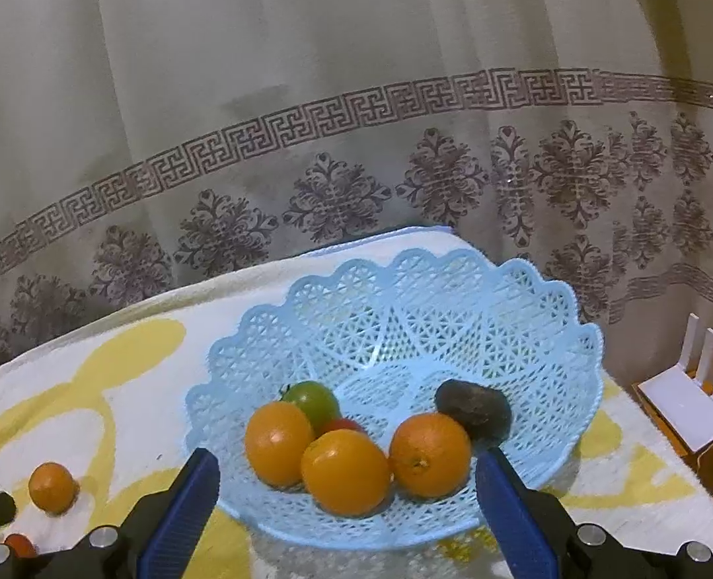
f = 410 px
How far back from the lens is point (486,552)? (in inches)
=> 5.5 in or so.
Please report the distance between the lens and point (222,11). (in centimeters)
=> It's roughly 40.6 cm from the lens.
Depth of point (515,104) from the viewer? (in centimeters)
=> About 41.1 cm.
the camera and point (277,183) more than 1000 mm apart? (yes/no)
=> No.
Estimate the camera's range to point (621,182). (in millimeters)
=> Point (621,182) sits about 565 mm away.
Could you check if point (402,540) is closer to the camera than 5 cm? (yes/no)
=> No.
